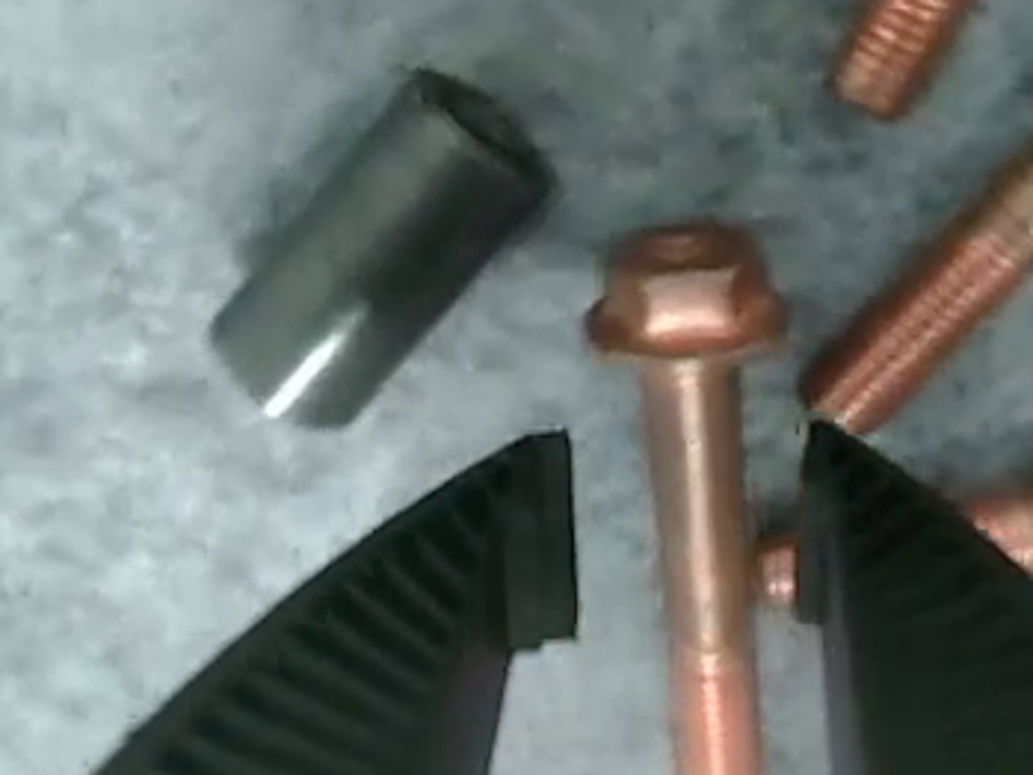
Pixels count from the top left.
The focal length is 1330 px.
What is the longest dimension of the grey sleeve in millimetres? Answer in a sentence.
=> In the real world, the longest dimension of the grey sleeve is about 38 mm.
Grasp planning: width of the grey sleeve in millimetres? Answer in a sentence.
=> The estimated width of the grey sleeve is 17 mm.
